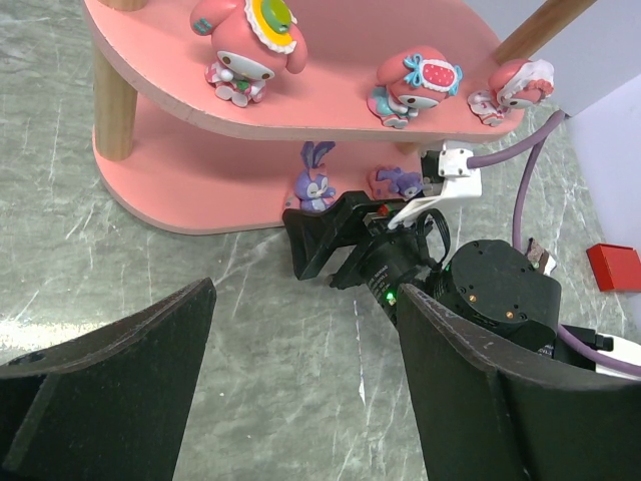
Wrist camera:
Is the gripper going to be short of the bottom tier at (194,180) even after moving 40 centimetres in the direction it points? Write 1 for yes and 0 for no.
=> 0
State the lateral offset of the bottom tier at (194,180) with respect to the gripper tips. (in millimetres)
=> Left 118 millimetres.
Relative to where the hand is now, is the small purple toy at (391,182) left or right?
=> Right.
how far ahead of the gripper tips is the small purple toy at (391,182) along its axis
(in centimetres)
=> 26.7 centimetres.
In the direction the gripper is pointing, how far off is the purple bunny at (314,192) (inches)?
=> 8.0 inches.
